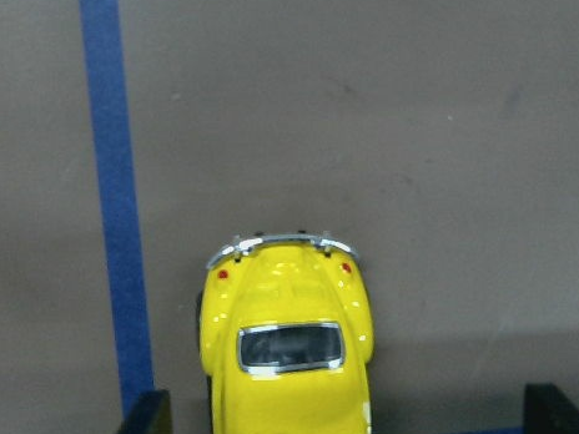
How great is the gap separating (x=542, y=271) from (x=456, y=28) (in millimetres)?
79

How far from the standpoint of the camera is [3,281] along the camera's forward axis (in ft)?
0.556

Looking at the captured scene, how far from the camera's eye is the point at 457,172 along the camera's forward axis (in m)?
0.170

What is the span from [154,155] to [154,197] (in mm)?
12

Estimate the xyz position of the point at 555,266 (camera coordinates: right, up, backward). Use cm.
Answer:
(8.3, -1.5, -17.8)

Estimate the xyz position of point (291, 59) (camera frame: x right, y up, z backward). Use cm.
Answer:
(0.1, 4.5, -16.1)

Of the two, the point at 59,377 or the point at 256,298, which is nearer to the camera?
the point at 256,298

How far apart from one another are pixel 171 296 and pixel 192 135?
0.158 ft

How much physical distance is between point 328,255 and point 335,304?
16mm

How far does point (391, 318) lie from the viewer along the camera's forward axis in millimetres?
179

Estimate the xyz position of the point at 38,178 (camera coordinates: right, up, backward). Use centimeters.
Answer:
(-7.1, 1.1, -16.4)

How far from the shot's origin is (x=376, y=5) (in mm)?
159

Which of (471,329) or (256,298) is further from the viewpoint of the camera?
(471,329)

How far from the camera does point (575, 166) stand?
172mm

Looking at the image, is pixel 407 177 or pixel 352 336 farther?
pixel 407 177

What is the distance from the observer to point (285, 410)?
13.9 cm

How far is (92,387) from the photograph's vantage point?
17.7 cm

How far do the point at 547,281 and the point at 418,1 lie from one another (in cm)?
9.4

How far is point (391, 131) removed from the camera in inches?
6.57

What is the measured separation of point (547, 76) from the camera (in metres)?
0.166

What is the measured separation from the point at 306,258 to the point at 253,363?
0.101ft
